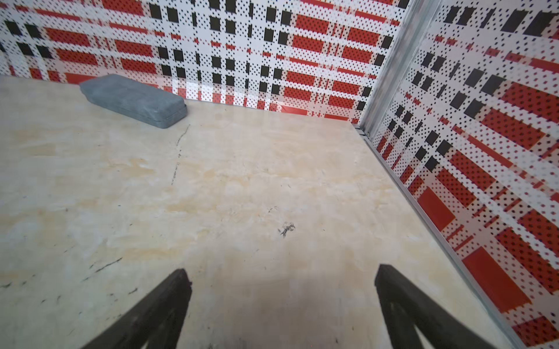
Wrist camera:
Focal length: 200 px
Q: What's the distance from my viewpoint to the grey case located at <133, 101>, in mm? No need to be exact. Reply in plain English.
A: The camera's distance to the grey case located at <133, 101> comes out to 321 millimetres.
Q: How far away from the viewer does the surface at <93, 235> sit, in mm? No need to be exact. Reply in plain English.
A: Measured from the camera, the surface at <93, 235> is 188 millimetres away.
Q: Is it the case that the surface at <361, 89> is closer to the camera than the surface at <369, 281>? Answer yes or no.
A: No
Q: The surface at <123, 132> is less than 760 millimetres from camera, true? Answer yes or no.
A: Yes
